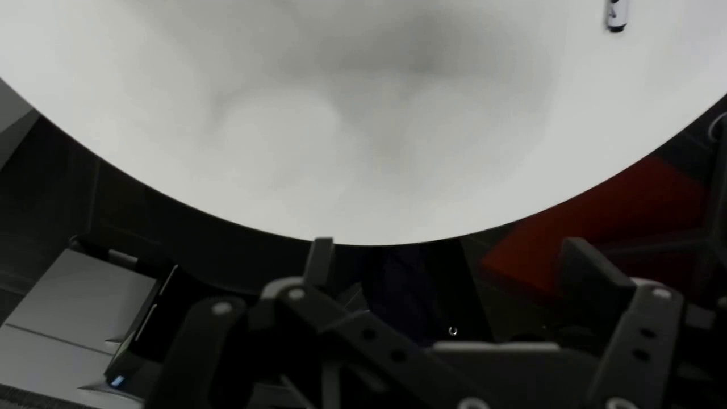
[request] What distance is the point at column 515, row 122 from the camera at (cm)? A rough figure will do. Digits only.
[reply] 33
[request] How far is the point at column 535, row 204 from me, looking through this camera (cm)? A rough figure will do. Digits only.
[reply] 39
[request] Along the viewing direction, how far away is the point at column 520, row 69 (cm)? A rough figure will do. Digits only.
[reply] 30
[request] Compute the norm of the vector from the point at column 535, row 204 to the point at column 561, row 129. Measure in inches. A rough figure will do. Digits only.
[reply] 3
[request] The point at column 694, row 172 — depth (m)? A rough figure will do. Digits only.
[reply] 1.25
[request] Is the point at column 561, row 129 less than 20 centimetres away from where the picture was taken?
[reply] no
